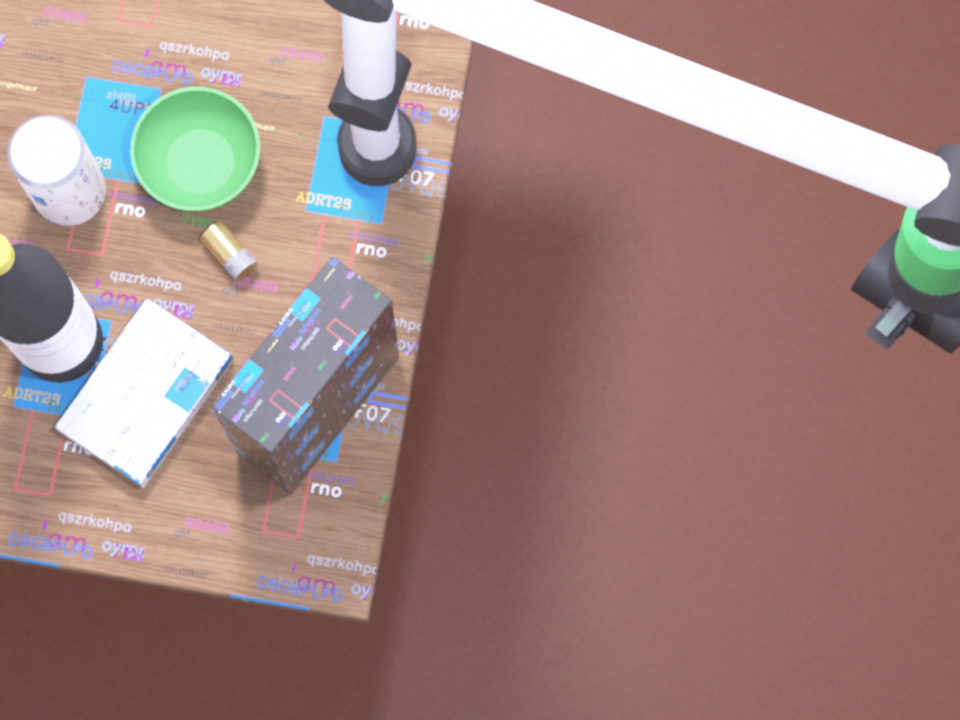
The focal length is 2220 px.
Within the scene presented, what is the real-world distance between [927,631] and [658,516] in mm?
342

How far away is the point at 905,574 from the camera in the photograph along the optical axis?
262.0cm

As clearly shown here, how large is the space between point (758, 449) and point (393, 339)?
87.4cm

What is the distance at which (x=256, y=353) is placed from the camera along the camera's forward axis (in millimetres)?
1757

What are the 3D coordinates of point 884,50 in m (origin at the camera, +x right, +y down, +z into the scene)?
(0.503, -0.385, 2.763)

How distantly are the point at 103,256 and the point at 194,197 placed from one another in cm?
9.7

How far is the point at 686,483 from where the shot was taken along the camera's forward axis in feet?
8.668

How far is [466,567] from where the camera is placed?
2.618 metres

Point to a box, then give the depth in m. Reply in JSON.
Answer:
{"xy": [310, 375], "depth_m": 1.754}

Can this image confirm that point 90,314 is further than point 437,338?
No

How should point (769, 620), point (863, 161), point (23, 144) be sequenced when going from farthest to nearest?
1. point (769, 620)
2. point (23, 144)
3. point (863, 161)

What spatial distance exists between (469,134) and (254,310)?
0.812 metres

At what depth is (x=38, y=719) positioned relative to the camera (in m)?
2.576

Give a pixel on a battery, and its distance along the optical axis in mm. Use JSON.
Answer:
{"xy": [229, 251], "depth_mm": 1966}

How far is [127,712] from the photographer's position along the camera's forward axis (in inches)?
101.52

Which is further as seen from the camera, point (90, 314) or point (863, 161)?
point (90, 314)

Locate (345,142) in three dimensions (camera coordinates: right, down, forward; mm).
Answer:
(-120, -194, 1979)

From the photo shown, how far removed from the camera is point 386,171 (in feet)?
6.477

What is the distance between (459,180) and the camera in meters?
2.722
